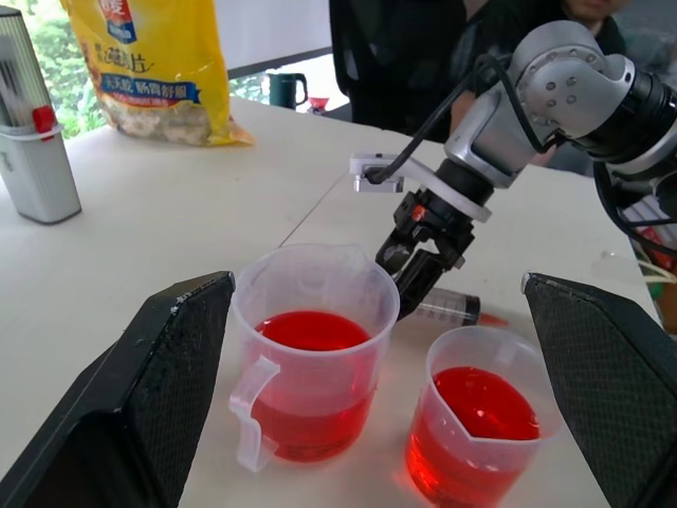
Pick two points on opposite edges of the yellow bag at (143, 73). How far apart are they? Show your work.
Actual size ≈ 17.5 cm
Edge pixels: (95, 87), (220, 53)
Apparent size = √((220 - 95)² + (87 - 53)²) = 130 px
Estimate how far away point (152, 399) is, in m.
0.06
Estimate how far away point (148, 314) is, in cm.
7.2
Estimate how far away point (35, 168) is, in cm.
38.7
